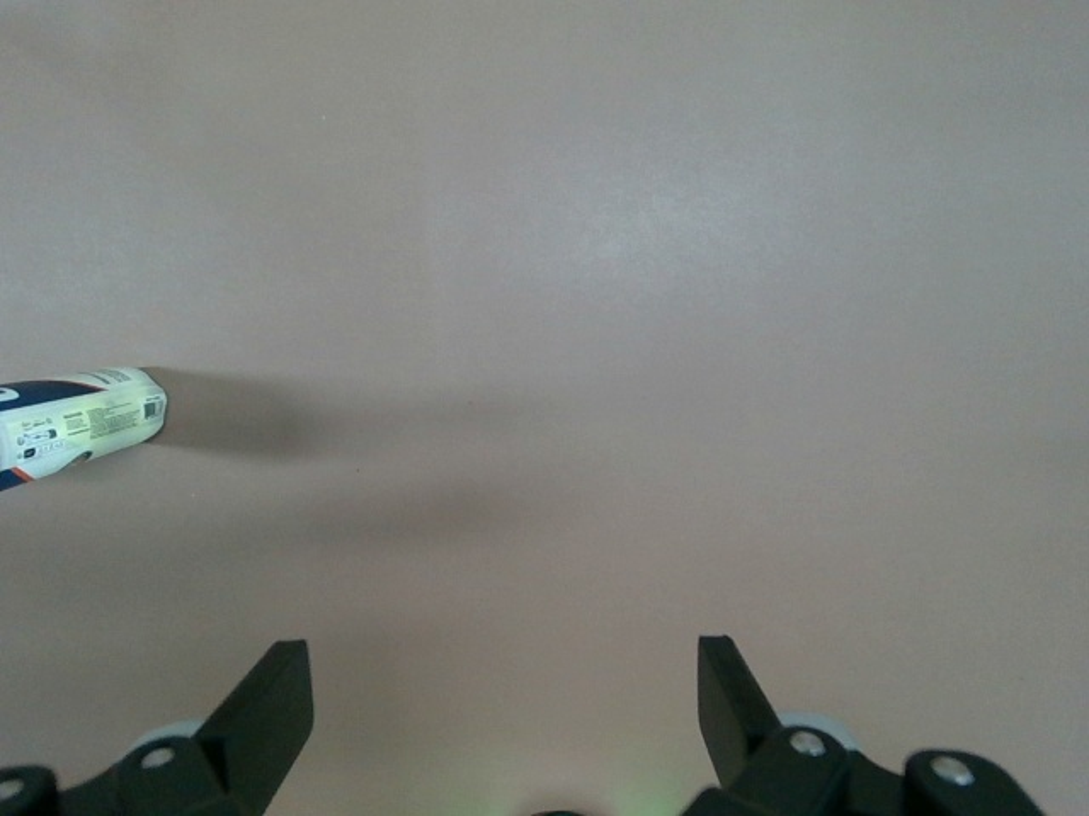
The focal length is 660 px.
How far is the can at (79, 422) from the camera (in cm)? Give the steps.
Physical size ~ 6.7 cm
Edge pixels: (71, 378), (87, 460)
Size in the image = sqrt((87 - 71)**2 + (460 - 378)**2) = 84 px
Distance from the camera = focal length * physical size / size in the image = 660 * 6.7 / 84 = 52.6 cm
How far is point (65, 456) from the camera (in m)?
0.496
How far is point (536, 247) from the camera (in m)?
0.607
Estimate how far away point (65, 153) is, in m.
0.592
